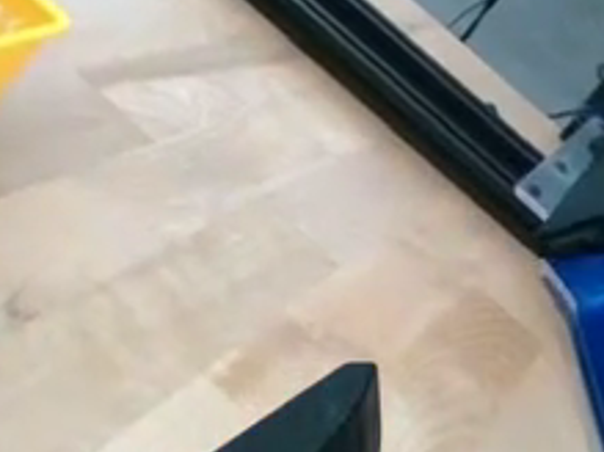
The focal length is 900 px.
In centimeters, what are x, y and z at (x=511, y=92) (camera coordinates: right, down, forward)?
(14.9, -9.6, 62.3)

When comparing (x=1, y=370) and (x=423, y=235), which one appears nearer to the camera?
(x=1, y=370)

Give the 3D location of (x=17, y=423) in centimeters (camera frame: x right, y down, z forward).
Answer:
(-7.8, 5.6, 27.5)

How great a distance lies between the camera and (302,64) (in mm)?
510

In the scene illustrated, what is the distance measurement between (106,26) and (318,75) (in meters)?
0.12

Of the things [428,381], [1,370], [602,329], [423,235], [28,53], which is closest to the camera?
[602,329]

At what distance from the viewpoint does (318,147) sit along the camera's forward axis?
1.496ft

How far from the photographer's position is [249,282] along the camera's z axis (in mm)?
362

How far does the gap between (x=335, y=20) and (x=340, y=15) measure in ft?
0.10

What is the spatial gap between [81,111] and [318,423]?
1.052ft

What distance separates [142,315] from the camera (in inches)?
12.81

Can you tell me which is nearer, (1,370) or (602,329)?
(602,329)

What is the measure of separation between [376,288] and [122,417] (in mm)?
139

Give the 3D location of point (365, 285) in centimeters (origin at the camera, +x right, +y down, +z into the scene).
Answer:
(2.9, 2.6, 39.4)

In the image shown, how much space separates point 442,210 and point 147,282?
0.19 metres

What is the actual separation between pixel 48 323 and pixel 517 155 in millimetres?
306

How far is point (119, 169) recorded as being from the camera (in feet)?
1.23

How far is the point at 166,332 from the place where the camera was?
1.064 ft

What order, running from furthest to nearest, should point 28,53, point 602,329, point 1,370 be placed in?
point 28,53
point 1,370
point 602,329

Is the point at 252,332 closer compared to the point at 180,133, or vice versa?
the point at 252,332

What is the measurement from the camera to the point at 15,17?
0.33 meters

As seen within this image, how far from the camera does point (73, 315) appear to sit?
1.024ft

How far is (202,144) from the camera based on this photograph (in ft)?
1.35
